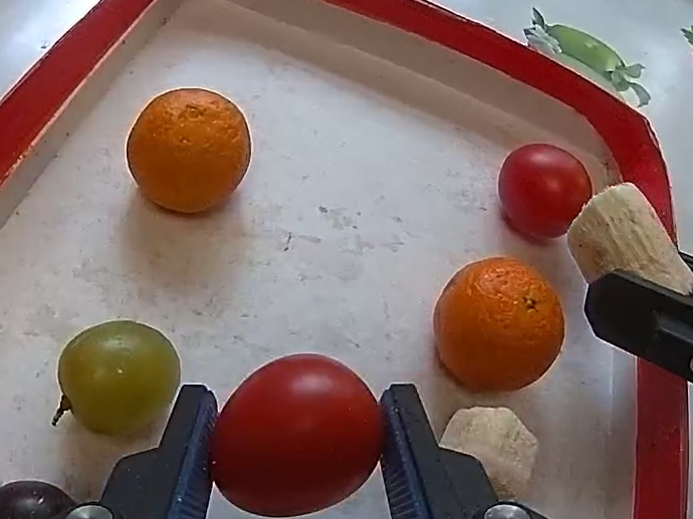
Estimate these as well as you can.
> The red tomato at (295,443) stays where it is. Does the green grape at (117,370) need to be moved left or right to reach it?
right
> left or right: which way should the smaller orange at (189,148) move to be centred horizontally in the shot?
right
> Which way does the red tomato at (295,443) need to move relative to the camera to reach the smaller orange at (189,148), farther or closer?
farther
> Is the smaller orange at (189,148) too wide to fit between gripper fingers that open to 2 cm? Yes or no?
yes
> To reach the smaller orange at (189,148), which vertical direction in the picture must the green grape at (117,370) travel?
up
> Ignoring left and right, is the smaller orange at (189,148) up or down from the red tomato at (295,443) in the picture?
up
